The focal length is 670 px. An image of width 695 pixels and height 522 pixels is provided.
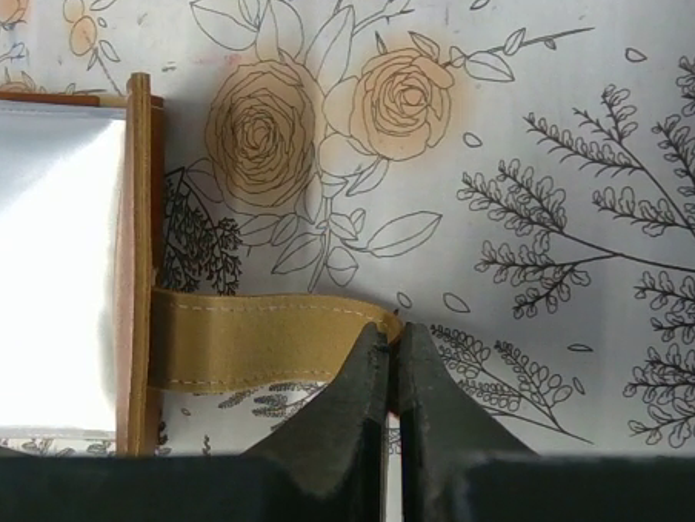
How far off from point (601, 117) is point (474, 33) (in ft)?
0.113

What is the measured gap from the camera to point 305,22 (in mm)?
168

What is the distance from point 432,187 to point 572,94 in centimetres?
3.7

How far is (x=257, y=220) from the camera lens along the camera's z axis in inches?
7.07

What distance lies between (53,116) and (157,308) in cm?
6.1

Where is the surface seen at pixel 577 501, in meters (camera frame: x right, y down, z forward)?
(0.011, 0.012, 0.031)

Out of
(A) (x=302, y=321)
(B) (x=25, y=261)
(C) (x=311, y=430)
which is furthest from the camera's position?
(B) (x=25, y=261)

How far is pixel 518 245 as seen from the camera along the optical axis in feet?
0.466

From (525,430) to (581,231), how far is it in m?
0.045

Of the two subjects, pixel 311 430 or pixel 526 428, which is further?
pixel 526 428

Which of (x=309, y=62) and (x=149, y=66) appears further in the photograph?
(x=149, y=66)

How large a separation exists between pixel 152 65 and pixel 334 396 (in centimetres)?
13.4

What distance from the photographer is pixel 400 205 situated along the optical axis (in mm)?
157

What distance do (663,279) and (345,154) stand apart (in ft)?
0.259

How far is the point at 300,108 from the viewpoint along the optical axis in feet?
0.557

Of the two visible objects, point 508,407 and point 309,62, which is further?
point 309,62

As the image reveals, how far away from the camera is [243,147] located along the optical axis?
180 mm

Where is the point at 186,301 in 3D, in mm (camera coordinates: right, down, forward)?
(-40, 10, 173)

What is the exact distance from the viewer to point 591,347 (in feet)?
0.442

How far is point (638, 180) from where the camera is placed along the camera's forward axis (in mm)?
128

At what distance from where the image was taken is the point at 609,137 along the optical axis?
0.131 m

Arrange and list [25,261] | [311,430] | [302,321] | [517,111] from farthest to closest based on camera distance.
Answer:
[25,261] > [302,321] > [517,111] > [311,430]

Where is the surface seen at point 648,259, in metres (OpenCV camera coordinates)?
(0.060, 0.000, 0.128)
